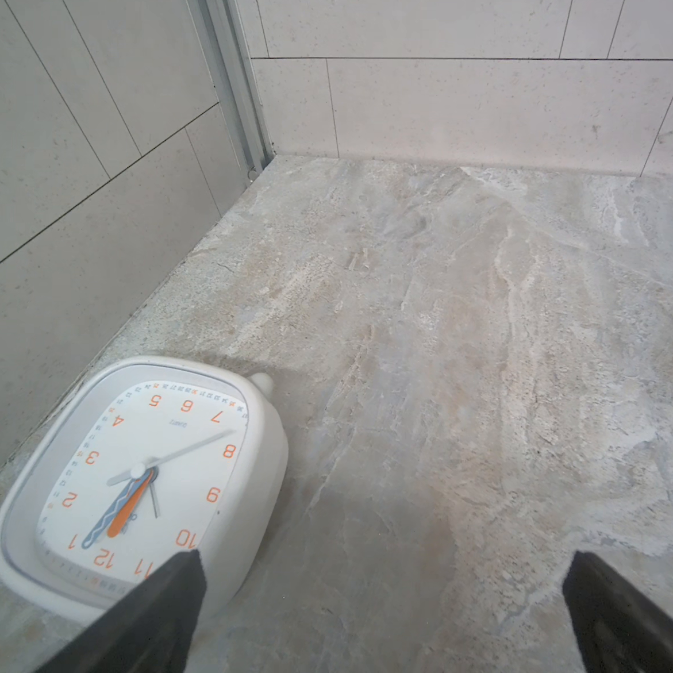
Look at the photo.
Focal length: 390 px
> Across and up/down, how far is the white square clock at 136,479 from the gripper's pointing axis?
94 mm to the left / 22 mm down
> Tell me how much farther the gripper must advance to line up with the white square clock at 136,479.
52 mm
